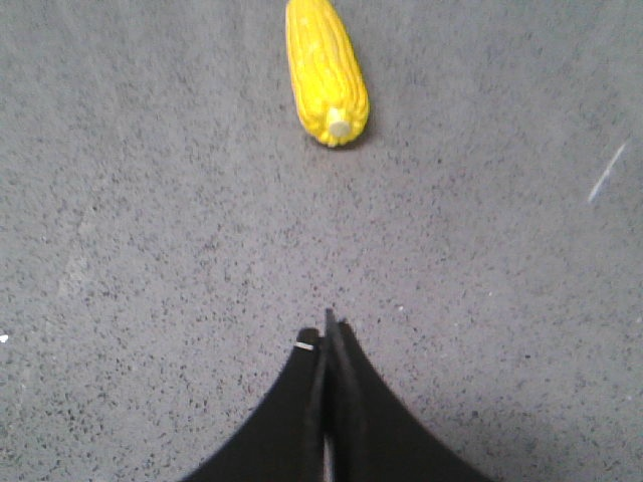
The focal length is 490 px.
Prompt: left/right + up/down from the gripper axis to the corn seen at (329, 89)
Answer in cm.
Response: 0.2cm right and 4.2cm up.

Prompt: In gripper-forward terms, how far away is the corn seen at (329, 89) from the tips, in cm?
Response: Roughly 24.3cm.

